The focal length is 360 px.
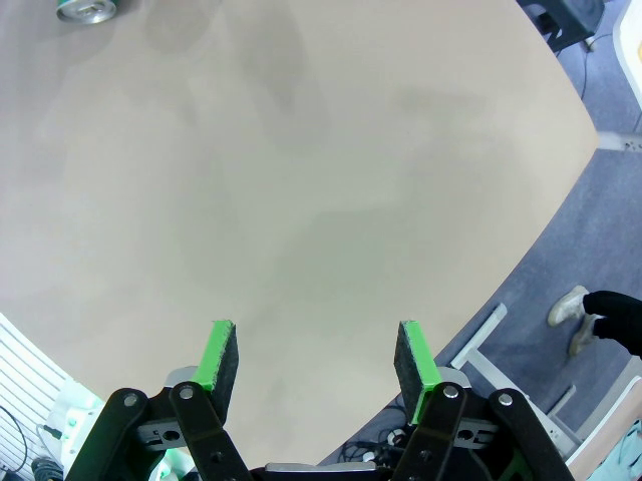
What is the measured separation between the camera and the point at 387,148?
0.297 meters

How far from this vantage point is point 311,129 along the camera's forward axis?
28.1cm

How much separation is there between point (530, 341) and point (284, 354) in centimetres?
160.5

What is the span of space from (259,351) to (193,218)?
13.2 centimetres

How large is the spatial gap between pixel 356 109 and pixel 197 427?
26.6 cm

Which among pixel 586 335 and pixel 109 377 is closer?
pixel 109 377

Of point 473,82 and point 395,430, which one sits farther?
point 395,430

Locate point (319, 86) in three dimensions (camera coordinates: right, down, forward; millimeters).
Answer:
(-3, -131, 273)

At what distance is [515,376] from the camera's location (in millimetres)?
1545

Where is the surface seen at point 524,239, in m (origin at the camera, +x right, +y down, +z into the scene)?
(0.215, -0.009, 0.348)

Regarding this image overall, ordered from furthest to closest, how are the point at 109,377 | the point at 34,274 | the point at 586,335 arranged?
the point at 586,335
the point at 109,377
the point at 34,274

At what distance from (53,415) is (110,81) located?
502 mm

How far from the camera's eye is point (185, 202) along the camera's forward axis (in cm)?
27.5

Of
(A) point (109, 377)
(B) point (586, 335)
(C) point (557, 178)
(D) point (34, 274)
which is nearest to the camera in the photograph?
(D) point (34, 274)

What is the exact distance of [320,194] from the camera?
0.296 m

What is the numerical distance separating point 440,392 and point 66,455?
611 mm

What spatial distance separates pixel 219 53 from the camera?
0.251m

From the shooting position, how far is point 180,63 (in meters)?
0.247

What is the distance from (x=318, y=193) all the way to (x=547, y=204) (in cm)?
25.5

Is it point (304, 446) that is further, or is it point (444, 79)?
point (304, 446)

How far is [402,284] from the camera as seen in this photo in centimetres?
33.0

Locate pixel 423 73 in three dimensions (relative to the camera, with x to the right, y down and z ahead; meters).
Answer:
(0.089, -0.154, 0.286)

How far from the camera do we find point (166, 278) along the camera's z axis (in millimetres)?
285
